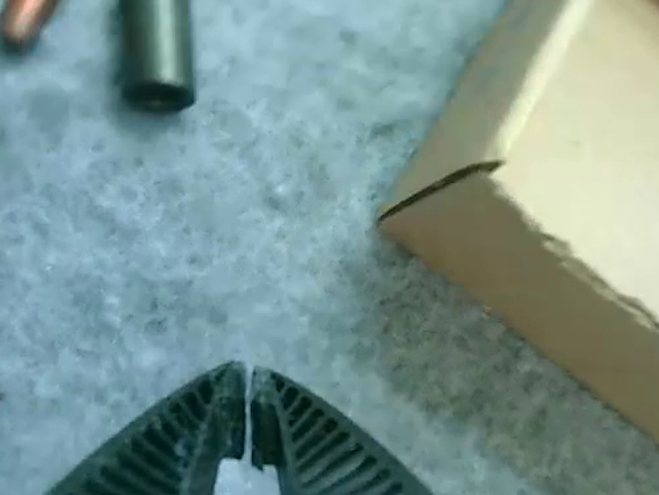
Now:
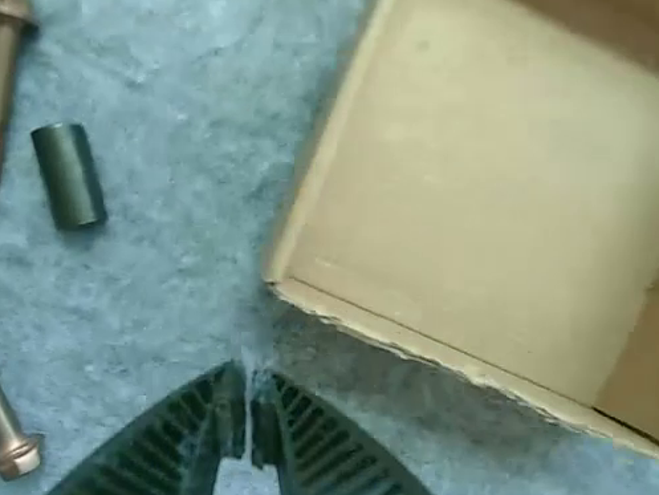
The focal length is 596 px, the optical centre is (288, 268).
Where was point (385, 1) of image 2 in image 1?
out of view
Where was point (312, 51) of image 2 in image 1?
out of view
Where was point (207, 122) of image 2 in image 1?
[339, 32]
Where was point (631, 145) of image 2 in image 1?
out of view
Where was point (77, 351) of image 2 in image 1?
[92, 278]
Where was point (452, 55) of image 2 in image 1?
[614, 48]
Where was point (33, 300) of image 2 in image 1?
[47, 186]
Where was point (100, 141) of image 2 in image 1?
[201, 8]
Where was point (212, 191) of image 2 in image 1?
[332, 113]
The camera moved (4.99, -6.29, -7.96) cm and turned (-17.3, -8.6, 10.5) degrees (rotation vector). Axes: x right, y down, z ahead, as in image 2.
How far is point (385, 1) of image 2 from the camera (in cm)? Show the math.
Same point in image 1: out of view, so can't triangulate
Depth ≈ 16.9 cm
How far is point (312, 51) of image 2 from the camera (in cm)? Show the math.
Same point in image 1: out of view, so can't triangulate
Depth ≈ 21.9 cm
